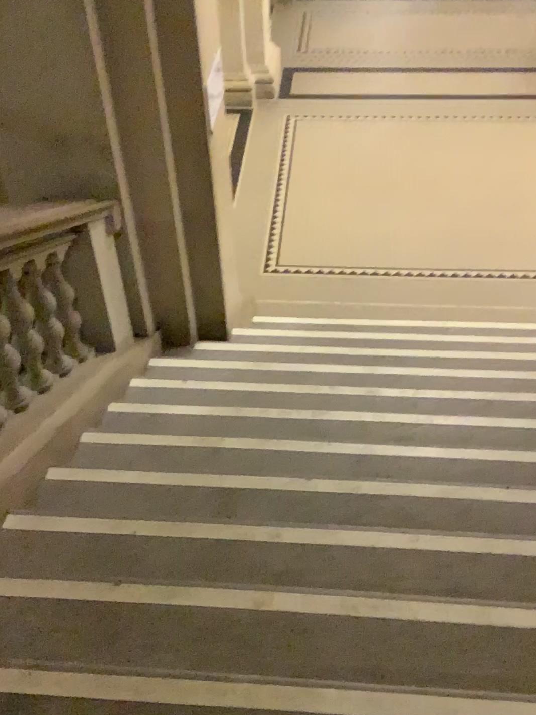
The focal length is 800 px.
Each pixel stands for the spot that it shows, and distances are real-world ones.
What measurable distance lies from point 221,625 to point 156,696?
0.32m

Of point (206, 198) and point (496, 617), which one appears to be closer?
point (496, 617)

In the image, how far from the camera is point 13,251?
9.10 ft

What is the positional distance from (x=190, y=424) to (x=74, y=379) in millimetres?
522

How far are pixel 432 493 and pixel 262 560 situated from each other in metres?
0.71

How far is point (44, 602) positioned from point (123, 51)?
232 centimetres

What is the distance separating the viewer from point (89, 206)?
10.6 feet

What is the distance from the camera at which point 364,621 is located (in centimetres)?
195

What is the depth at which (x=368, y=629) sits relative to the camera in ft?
6.30

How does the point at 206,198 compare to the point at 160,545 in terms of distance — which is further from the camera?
the point at 206,198

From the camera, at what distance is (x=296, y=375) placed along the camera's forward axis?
12.9 ft

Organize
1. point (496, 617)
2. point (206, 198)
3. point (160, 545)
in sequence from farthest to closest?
point (206, 198)
point (160, 545)
point (496, 617)

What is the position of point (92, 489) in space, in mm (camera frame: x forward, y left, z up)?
(2679, 588, -442)

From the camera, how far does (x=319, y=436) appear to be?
3.19 meters

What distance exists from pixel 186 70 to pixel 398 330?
77.0 inches

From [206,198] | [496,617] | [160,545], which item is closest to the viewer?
[496,617]

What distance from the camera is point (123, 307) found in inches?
154

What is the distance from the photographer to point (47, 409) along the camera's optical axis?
2.97m

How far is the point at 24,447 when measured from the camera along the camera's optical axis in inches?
105

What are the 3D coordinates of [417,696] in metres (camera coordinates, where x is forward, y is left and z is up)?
(1.62, -0.31, -0.70)

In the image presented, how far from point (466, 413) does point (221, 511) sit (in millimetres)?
1348

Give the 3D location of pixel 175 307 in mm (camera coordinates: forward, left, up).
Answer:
(4287, 493, 265)
